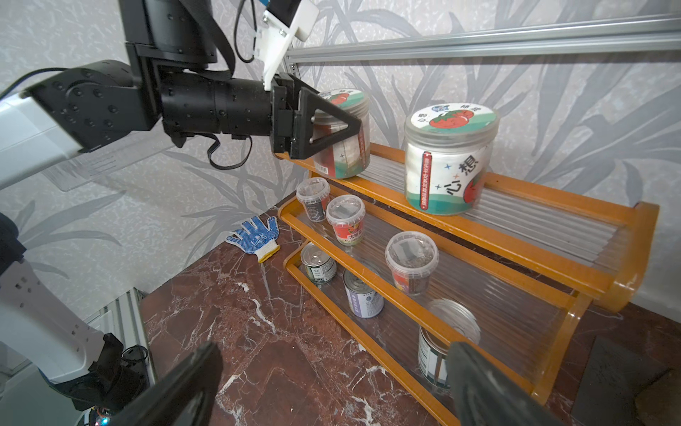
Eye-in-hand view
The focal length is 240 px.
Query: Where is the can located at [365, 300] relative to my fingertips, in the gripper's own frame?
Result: 0.058 metres right; 0.246 metres down; 0.271 metres forward.
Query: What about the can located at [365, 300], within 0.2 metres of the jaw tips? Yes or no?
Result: No.
